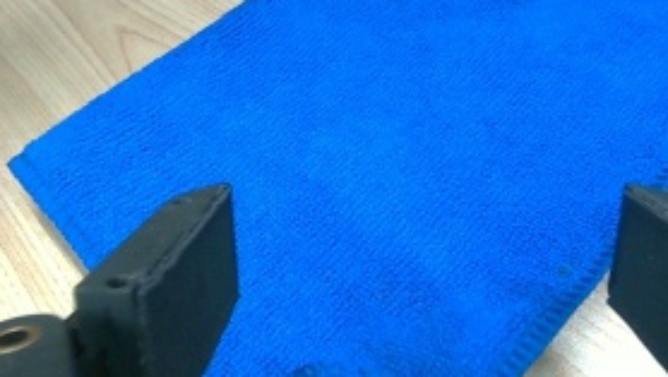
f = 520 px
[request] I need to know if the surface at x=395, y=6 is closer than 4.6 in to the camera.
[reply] No.
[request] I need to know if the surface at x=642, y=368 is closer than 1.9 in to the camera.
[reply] No.
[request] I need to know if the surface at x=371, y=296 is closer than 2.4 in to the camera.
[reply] No.
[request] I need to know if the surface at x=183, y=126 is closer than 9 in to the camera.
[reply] Yes.
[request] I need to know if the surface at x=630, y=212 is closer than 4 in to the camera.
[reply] Yes.
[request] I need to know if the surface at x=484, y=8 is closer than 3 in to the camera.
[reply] No.
